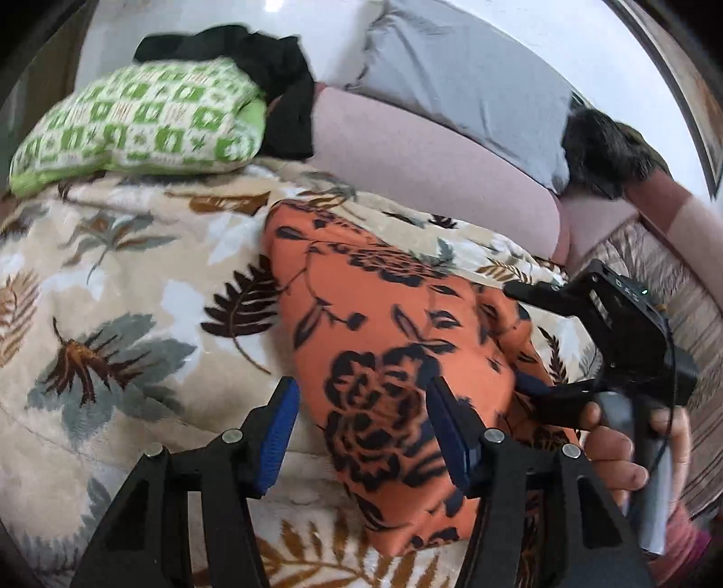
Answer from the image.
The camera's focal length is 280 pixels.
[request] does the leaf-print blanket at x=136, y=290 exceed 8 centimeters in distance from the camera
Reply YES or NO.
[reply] YES
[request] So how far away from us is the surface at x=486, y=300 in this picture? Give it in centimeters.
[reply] I'd estimate 22 centimeters.
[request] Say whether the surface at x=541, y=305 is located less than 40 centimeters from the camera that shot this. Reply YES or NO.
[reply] YES
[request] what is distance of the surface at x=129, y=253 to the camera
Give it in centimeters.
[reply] Looks like 21 centimeters.
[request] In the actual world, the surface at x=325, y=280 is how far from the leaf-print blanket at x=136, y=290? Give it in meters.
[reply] Roughly 0.18 meters in a straight line.
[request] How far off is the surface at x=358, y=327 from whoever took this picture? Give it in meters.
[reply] Roughly 0.17 meters from the viewpoint.
